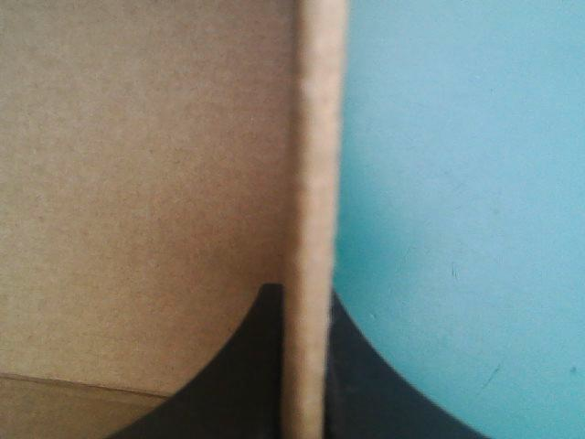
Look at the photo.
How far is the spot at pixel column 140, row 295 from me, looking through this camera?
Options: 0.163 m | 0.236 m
0.163 m
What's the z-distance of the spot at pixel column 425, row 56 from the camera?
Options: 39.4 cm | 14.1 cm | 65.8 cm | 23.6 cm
23.6 cm
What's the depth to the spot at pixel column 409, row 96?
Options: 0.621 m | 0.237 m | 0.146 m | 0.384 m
0.237 m
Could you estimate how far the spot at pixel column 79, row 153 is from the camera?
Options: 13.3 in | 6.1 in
6.1 in
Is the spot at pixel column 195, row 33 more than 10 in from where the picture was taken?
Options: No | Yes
No
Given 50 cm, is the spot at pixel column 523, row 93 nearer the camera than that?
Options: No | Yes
Yes
